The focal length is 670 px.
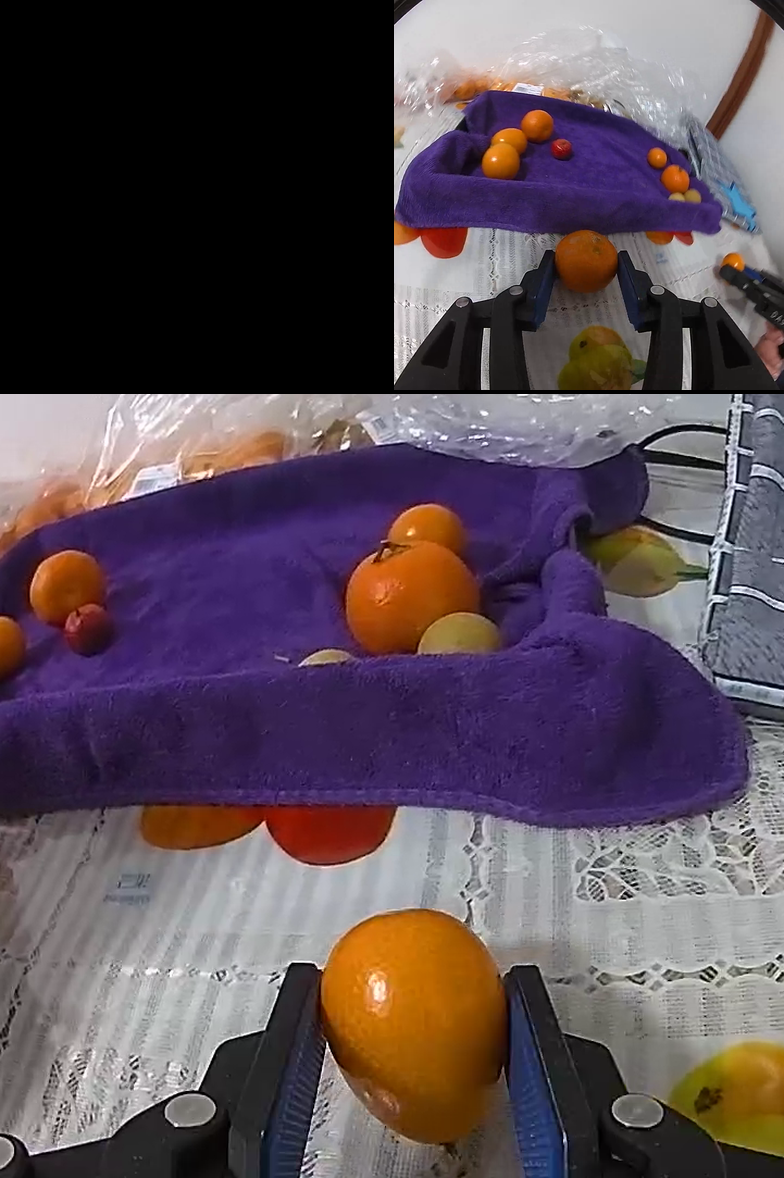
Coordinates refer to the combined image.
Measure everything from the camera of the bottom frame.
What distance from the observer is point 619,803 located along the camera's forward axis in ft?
0.524

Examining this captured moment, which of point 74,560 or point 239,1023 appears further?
point 74,560

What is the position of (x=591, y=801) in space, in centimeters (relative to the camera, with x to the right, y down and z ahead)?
(4.9, 0.4, 16.1)

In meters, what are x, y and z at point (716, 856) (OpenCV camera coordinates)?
(0.078, 0.016, 0.147)

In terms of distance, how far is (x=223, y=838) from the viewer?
189mm

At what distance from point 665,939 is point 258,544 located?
0.926 feet

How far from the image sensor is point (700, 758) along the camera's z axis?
0.157m

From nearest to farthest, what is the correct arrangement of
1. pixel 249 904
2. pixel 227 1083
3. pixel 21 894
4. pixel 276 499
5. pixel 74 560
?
pixel 227 1083 → pixel 249 904 → pixel 21 894 → pixel 74 560 → pixel 276 499

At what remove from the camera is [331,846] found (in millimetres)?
178

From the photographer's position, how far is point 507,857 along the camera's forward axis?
0.533 ft

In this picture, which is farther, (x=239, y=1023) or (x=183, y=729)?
(x=183, y=729)

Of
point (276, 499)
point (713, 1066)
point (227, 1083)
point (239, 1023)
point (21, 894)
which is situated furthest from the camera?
point (276, 499)

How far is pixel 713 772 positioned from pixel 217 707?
13.2 centimetres

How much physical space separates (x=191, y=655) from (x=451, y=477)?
0.148 meters

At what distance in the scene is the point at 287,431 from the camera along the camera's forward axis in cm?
40.2

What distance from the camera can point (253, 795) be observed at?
0.193 m

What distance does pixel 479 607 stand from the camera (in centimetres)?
21.1

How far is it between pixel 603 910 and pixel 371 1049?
0.226ft

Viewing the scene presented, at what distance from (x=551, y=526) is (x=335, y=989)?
17.7cm

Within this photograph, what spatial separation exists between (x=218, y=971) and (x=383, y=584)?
0.124m

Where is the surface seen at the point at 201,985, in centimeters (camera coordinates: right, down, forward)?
(-4.6, 4.8, 15.3)

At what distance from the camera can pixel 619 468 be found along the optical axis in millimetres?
260

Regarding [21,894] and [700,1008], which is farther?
[21,894]
